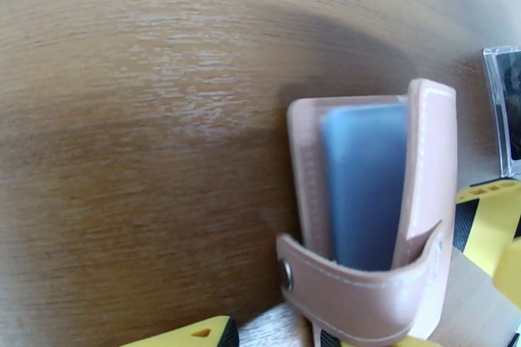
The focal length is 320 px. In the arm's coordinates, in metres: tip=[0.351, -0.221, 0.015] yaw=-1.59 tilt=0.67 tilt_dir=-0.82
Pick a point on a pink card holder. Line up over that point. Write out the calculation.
Pink card holder: pixel (369, 309)
Spot straight below the gripper: (278, 311)
Error right in the image: about -0.001 m
Error up in the image: about 0.019 m
Image right, in the arm's axes = (cos(yaw), sin(yaw)) = (cos(-1.59), sin(-1.59)) = (-0.019, -1.000)
Image up, in the arm's axes = (-sin(yaw), cos(yaw)) = (1.000, -0.019)
Move = error right * image right + error up * image up = -0.001 * (-0.019, -1.000) + 0.019 * (1.000, -0.019) = (0.019, 0.001) m
New position = tip + move = (0.351, -0.221) + (0.019, 0.001) = (0.370, -0.220) m
Length of the move = sqrt(0.019^2 + 0.001^2) = 0.019 m
Lined up to begin with (within 0.02 m)? 0.019 < 0.02, so yes
